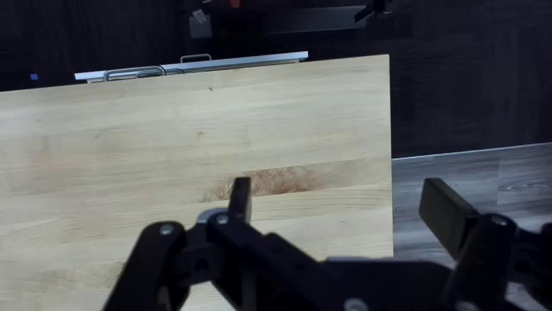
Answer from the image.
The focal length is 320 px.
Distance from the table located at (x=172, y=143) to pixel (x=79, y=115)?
approx. 13.5 cm
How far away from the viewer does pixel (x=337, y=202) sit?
approx. 50.4 cm
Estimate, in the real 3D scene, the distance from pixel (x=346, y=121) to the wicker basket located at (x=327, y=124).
not in frame
